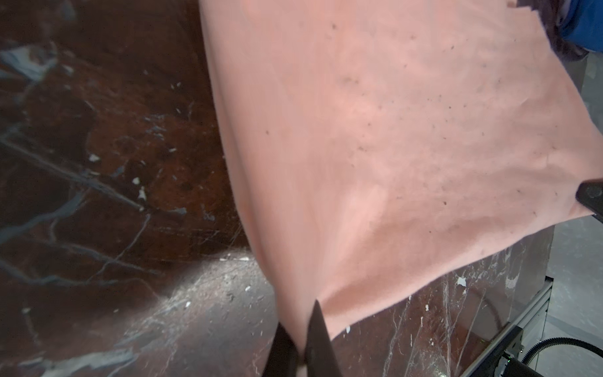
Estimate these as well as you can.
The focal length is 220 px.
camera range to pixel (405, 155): 14 cm
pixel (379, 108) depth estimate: 13 cm
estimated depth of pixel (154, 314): 11 cm
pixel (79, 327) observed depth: 9 cm
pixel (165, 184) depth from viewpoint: 10 cm
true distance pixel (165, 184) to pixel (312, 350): 9 cm
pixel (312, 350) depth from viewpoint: 7 cm
